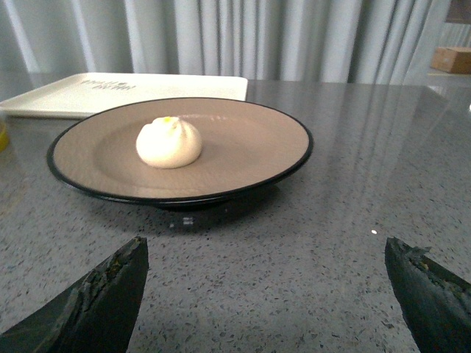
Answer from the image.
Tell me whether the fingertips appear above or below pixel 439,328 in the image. above
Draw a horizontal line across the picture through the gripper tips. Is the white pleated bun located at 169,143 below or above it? above
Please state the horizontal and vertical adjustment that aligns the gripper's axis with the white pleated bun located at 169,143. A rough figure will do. left: 6 cm / down: 3 cm
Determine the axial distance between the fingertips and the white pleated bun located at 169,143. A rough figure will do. 15 cm
